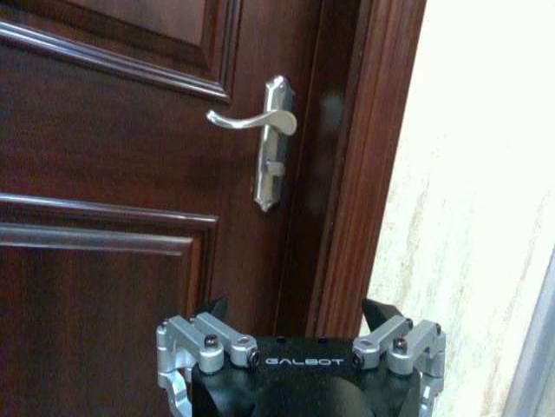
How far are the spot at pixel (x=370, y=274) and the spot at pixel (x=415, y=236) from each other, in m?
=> 0.104 m
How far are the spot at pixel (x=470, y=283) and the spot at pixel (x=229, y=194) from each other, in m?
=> 0.441 m
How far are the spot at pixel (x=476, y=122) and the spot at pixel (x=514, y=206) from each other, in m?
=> 0.172 m
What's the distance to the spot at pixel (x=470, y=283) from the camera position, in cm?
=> 50.4 cm
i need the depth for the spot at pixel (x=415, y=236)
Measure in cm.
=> 43.2 cm
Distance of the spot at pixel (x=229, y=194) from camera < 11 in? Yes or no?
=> No
